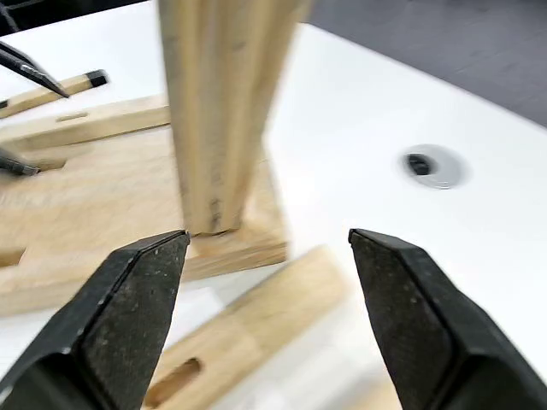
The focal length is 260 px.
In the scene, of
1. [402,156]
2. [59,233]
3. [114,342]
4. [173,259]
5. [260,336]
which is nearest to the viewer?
[114,342]

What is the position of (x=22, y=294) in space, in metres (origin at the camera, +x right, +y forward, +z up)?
(-0.151, 0.156, -0.044)

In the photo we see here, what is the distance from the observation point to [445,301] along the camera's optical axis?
0.056 m

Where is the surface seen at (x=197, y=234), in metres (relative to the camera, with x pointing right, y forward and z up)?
(-0.048, 0.170, -0.008)

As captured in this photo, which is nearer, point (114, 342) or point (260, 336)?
point (114, 342)

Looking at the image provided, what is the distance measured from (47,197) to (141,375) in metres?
0.204

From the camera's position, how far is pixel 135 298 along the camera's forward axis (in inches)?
2.54

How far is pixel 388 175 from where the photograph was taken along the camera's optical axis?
0.776ft

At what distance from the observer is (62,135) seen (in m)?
0.259

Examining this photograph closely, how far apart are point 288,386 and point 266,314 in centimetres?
4.0

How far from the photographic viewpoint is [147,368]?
2.77 inches

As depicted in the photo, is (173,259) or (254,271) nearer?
(173,259)

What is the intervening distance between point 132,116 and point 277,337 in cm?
26.1

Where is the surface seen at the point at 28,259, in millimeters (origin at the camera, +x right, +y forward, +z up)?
(-156, 166, -24)

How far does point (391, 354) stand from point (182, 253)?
0.076 metres

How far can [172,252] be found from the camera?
0.089 meters

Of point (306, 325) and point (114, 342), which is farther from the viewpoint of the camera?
point (306, 325)

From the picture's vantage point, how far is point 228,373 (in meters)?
0.130

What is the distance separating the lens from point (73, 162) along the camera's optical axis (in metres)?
0.237

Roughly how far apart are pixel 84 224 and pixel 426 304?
208 millimetres

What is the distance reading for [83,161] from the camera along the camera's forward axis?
237mm

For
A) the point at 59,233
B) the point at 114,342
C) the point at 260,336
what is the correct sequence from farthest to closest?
the point at 59,233 > the point at 260,336 > the point at 114,342
